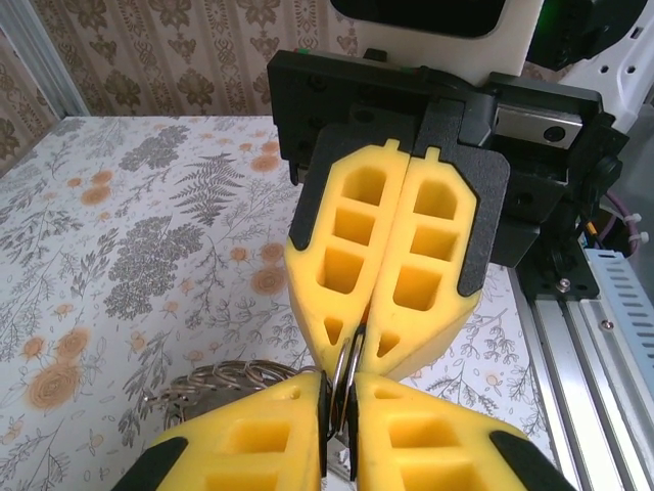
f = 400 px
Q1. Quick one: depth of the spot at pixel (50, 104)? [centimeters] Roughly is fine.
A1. About 72 centimetres.

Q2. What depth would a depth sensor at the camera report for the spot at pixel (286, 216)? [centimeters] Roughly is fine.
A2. It's about 50 centimetres away.

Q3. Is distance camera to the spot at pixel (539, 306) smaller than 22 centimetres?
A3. no

